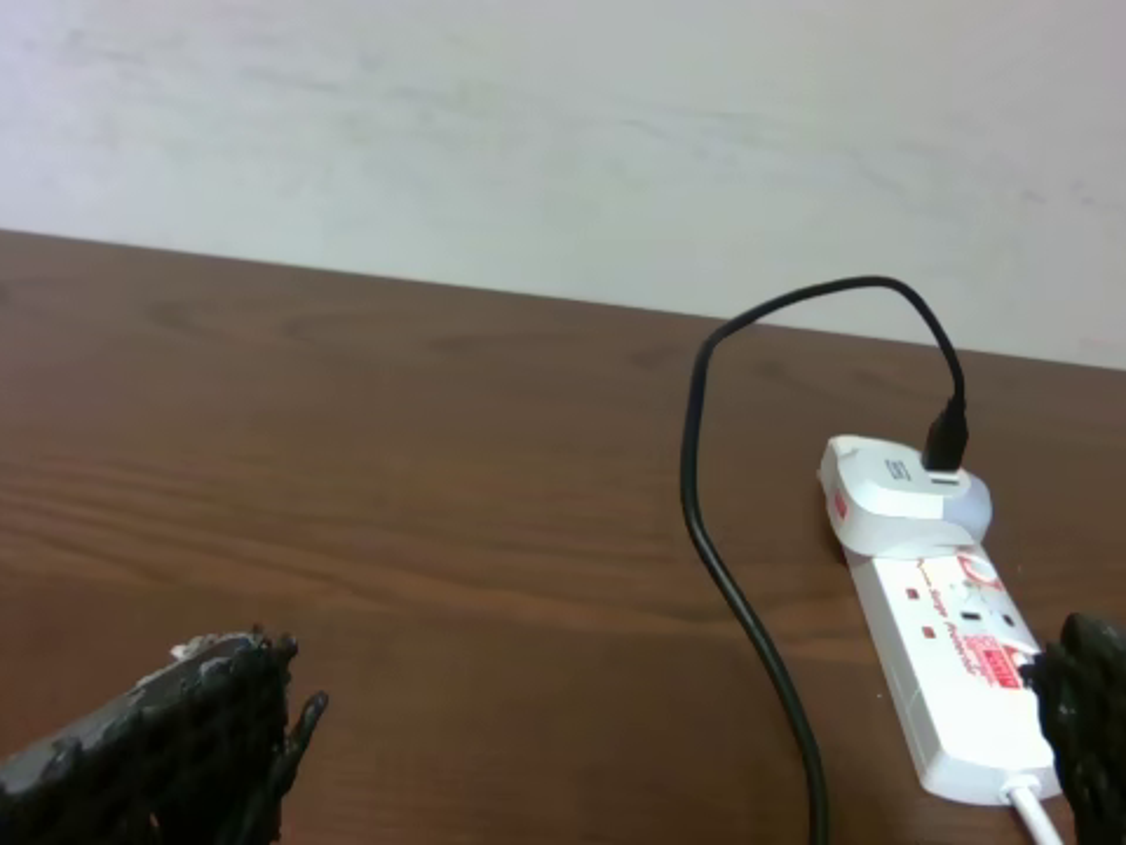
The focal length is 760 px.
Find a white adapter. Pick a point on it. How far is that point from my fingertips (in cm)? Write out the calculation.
Where the fingertips would meet: pixel (643, 699), depth ≈ 9.5 cm
White adapter: pixel (911, 515), depth ≈ 33.8 cm
Ahead = object depth - fingertip depth = 33.8 - 9.5 = 24.3 cm
Right of the fingertips ≈ 11.8 cm
Down from the fingertips ≈ 0.8 cm
Total distance = √(ahead² + right² + down²) = √(24.3² + 11.8² + 0.8²) = 27.0 cm
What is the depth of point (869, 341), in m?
0.617
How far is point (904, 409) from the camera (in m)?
0.522
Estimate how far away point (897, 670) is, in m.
0.308
